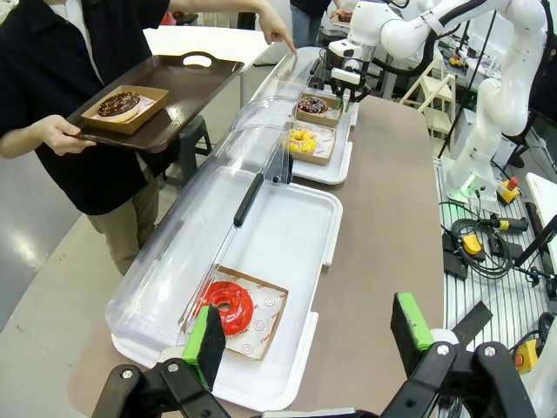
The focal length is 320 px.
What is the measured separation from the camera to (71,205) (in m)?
1.755

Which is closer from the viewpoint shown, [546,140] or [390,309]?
[390,309]

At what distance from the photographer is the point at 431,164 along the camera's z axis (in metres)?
0.838

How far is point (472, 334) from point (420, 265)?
0.262 m

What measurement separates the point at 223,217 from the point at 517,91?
0.844 meters

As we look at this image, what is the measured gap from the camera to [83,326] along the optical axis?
126.7 cm

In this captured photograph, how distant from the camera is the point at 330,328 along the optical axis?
1.654ft

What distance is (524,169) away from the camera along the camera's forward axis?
2.401 metres

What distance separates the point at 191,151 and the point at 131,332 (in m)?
1.495

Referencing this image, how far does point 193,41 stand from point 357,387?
5.331 ft

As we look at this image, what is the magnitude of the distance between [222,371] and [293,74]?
0.696 metres

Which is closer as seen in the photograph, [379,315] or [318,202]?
[379,315]

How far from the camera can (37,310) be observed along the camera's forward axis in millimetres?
1269

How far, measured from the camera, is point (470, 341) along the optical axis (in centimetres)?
61.6

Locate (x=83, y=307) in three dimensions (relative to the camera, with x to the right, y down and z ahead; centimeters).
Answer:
(-97.5, 47.9, 133.1)

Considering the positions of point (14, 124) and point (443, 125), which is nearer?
point (14, 124)

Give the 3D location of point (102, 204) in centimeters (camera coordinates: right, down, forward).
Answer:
(-48.1, -2.4, 77.5)

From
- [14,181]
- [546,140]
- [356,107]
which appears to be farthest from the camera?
[546,140]

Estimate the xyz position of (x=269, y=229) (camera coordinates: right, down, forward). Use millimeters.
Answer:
(-16, 33, 626)

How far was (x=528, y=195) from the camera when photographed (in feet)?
7.025

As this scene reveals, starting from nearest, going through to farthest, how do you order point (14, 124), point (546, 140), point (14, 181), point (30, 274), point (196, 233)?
point (196, 233) < point (14, 124) < point (30, 274) < point (14, 181) < point (546, 140)

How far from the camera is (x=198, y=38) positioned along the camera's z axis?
4.772ft

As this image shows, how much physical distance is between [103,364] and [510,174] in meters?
3.126
